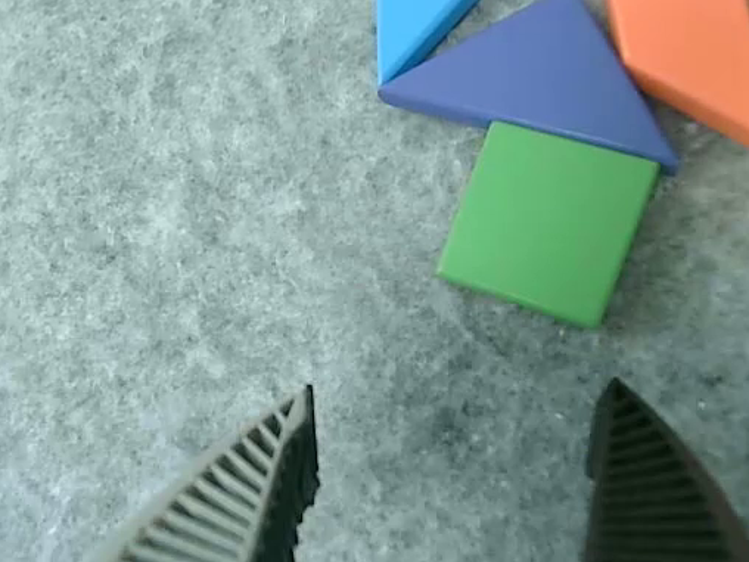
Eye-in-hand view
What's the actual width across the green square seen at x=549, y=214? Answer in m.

Width-wise, the green square seen at x=549, y=214 comes in at 0.03 m.

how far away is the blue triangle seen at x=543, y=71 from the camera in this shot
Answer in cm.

In camera coordinates, the blue triangle seen at x=543, y=71 has a depth of 13 cm.

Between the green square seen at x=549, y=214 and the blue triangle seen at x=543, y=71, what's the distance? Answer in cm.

The straight-line distance between the green square seen at x=549, y=214 and the blue triangle seen at x=543, y=71 is 3 cm.

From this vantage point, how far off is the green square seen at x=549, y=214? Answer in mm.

The camera sees the green square seen at x=549, y=214 at a depth of 123 mm.

